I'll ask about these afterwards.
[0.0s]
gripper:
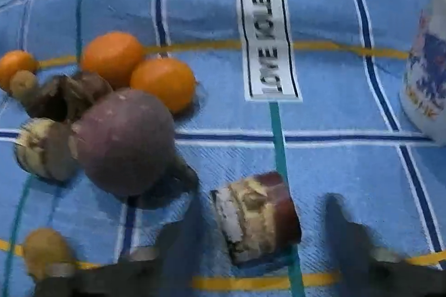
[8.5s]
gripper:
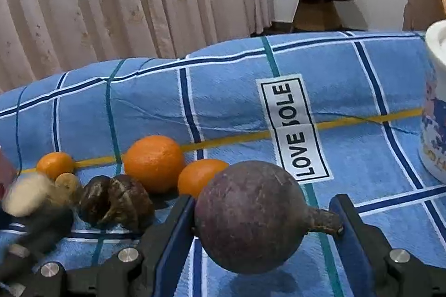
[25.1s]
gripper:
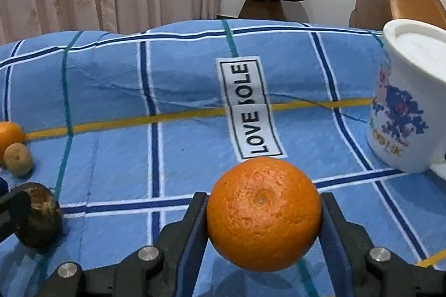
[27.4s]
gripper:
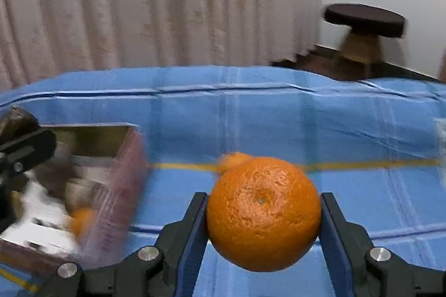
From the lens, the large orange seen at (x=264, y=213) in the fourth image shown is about 9.5 cm away.
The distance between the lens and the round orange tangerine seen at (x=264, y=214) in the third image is 9.5 cm.
